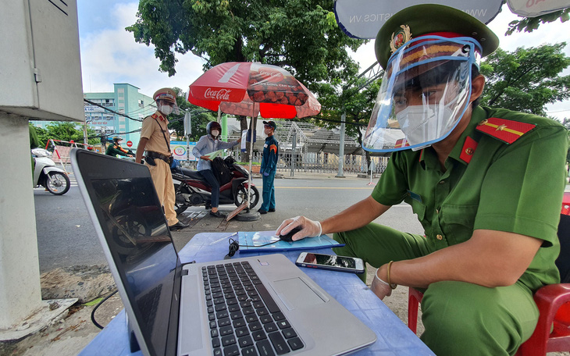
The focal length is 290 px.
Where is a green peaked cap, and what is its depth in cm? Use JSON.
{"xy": [432, 26], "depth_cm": 64.9}
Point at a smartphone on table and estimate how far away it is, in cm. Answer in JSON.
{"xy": [330, 262], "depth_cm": 61.5}
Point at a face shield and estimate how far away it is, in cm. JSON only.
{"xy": [422, 94], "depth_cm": 65.2}
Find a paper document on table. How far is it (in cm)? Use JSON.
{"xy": [279, 245], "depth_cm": 71.5}
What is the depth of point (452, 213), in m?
0.61
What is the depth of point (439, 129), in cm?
61.4
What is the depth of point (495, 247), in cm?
49.3
